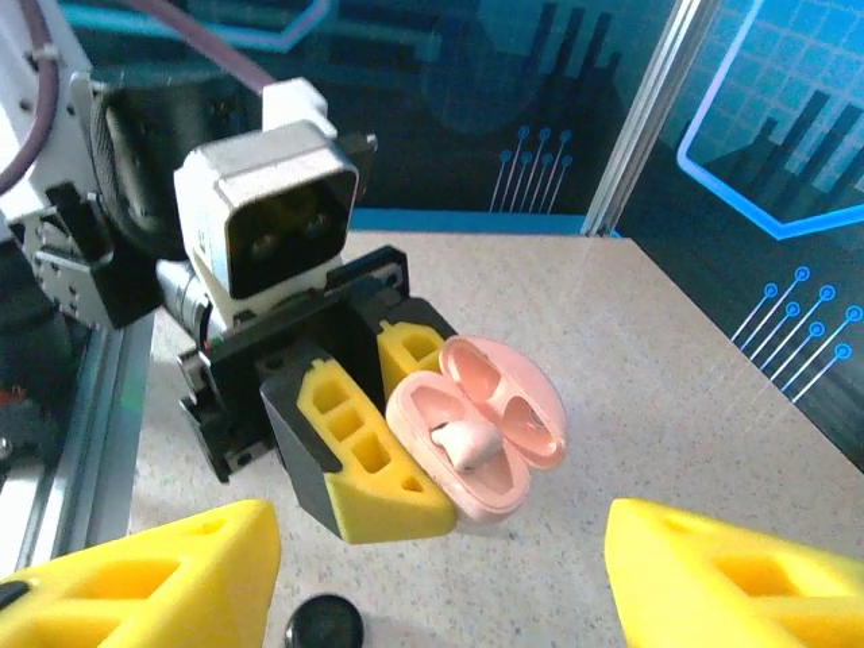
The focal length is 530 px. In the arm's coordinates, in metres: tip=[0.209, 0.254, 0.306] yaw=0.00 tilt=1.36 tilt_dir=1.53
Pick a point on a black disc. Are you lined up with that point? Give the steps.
Black disc: pixel (324, 624)
Where the gripper would land if lowered vertically: below the image
Error right in the image ≈ -0.015 m
Error up in the image ≈ 0.091 m
Image right, in the arm's axes = (cos(yaw), sin(yaw)) = (cos(0.00), sin(0.00)) = (1.000, 0.000)
Image up, in the arm's axes = (-sin(yaw), cos(yaw)) = (0.000, 1.000)
Move = error right × image right + error up × image up = -0.015 × (1.000, 0.000) + 0.091 × (0.000, 1.000) = (-0.015, 0.091) m
Target = tip + move = (0.209, 0.254) + (-0.015, 0.091) = (0.194, 0.345) m
Distance to move = √((-0.015)² + 0.091²) = 0.092 m
Lined up (within 0.02 m)? 0.092 ≥ 0.02, so no
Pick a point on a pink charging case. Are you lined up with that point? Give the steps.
Pink charging case: pixel (448, 483)
Where the gripper would land if lowered vertically: below the image
Error right in the image ≈ 0.010 m
Error up in the image ≈ 0.037 m
Image right, in the arm's axes = (cos(yaw), sin(yaw)) = (cos(0.00), sin(0.00)) = (1.000, 0.000)
Image up, in the arm's axes = (-sin(yaw), cos(yaw)) = (0.000, 1.000)
Move = error right × image right + error up × image up = 0.010 × (1.000, 0.000) + 0.037 × (0.000, 1.000) = (0.010, 0.037) m
Target = tip + move = (0.209, 0.254) + (0.010, 0.037) = (0.219, 0.291) m
Distance to move = √(0.010² + 0.037²) = 0.038 m
Lined up (within 0.02 m)? 0.038 ≥ 0.02, so no
